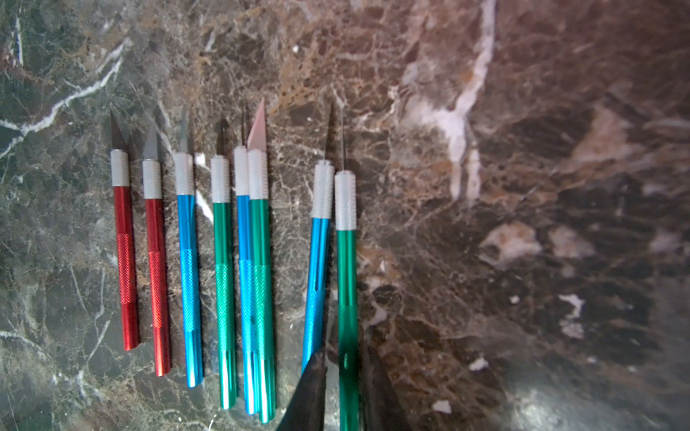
In the wrist camera image, the vertical offset of the green knife @ [347, 279] from the gripper's pointing line is 0.027m up.
Projected onto the approach axis, the distance from the fingertips to the green knife @ [347, 279] comes to 0.012m.
